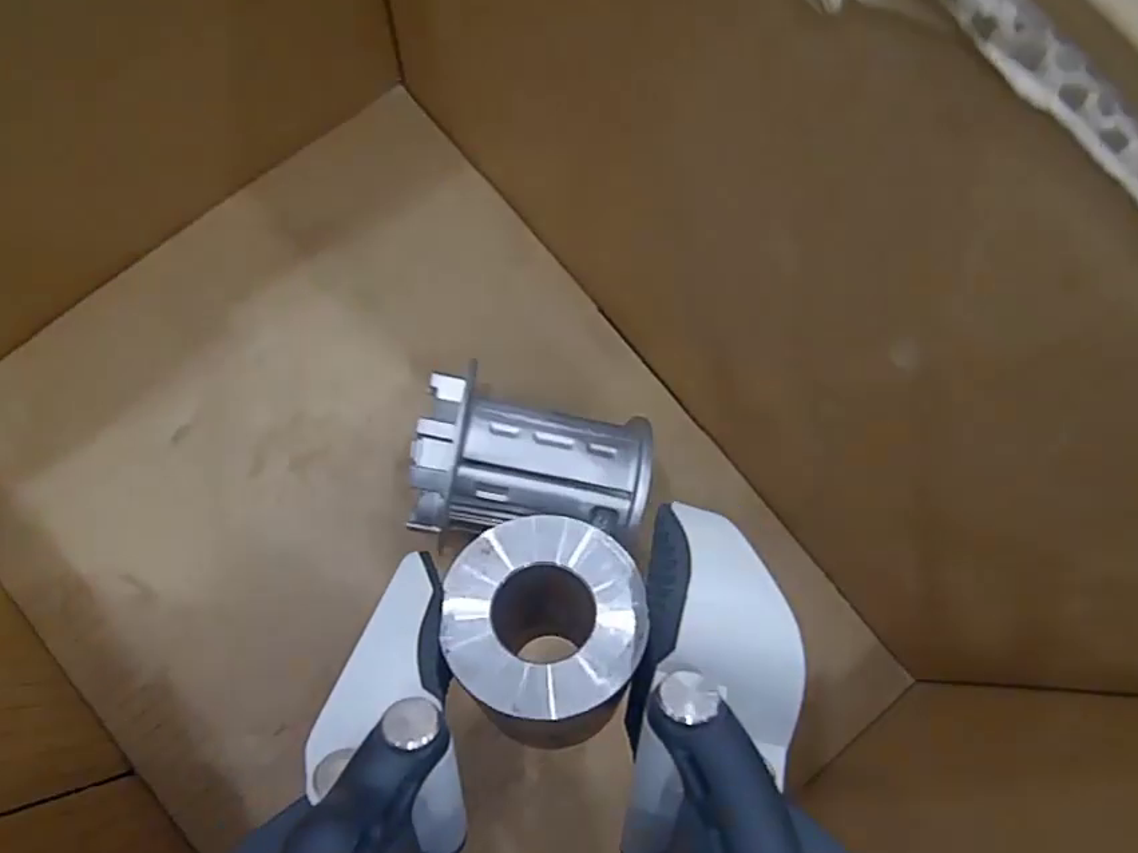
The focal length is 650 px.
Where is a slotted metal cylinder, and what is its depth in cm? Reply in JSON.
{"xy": [534, 471], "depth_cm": 17.4}
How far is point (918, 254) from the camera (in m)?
0.12
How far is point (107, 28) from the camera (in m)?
0.16
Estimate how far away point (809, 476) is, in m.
0.19
